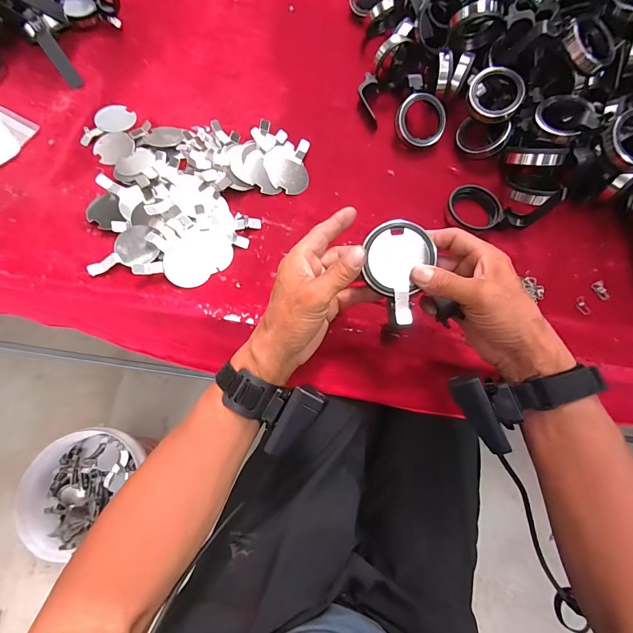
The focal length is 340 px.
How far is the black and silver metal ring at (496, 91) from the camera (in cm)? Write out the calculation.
Opposite edges: (466, 95), (525, 94)
Physical size ≈ 7.9 cm
Apparent size = √((525 - 466)² + (95 - 94)²) = 59 px
Distance from the camera = focal length · physical size / apparent size = 340 · 7.9 / 59 = 45.5 cm
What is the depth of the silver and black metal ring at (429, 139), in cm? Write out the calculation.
Opposite edges: (420, 91), (420, 149)
Physical size ≈ 8.1 cm
Apparent size = 149 - 91 = 58 px
Distance from the camera = focal length · physical size / apparent size = 340 · 8.1 / 58 = 47.5 cm
